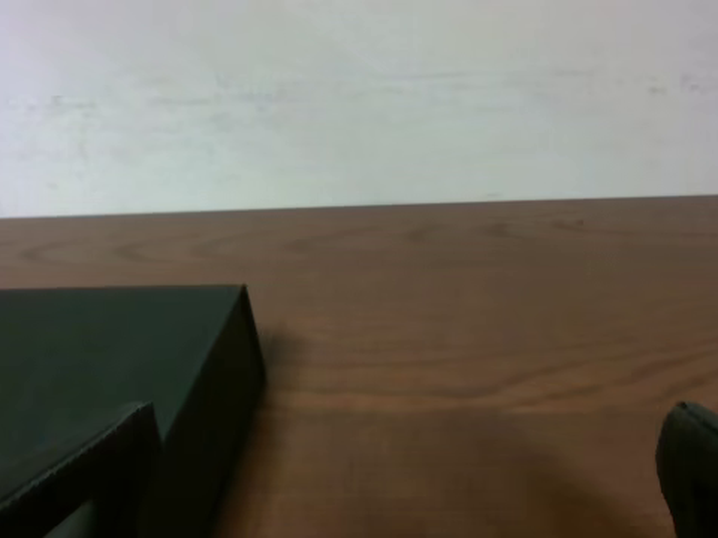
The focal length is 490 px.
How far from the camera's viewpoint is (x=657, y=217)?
53.9 cm

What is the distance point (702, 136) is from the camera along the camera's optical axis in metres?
0.543

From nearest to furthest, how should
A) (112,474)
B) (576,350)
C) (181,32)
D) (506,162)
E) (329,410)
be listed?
(112,474) → (329,410) → (576,350) → (181,32) → (506,162)

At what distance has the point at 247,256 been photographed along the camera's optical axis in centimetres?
53.0

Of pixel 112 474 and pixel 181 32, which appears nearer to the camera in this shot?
pixel 112 474

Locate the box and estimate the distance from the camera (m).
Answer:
(63, 359), 0.269 m

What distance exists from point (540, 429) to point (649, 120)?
425mm

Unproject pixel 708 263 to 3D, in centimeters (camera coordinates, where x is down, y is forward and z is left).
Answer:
(-0.5, 44.6, -33.8)

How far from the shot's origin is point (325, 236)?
55.7cm

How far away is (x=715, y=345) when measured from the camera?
1.149ft

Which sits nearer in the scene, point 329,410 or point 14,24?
point 329,410

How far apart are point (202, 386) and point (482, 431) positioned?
0.562ft

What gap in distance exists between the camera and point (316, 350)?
387 mm

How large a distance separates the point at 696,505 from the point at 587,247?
45.5 cm

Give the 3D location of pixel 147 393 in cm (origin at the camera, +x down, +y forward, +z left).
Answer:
(6.0, 24.0, 10.2)

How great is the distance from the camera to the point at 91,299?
319 millimetres

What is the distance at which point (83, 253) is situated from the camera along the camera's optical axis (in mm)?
562

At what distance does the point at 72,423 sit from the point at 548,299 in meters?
0.356
